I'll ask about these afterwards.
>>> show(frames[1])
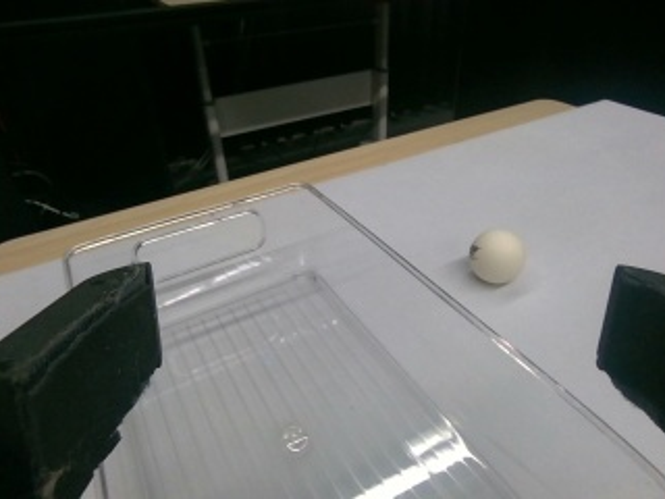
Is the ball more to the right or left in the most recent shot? right
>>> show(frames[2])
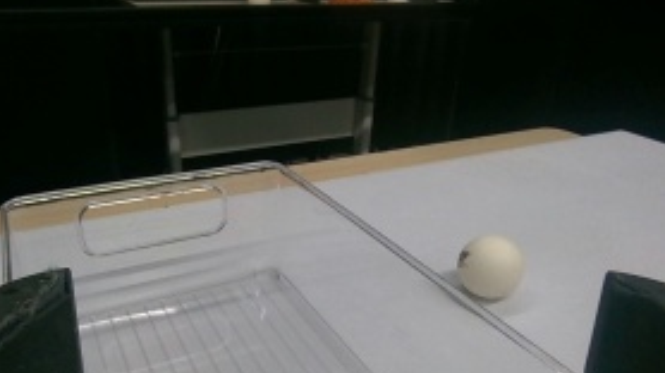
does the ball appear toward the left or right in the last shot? right
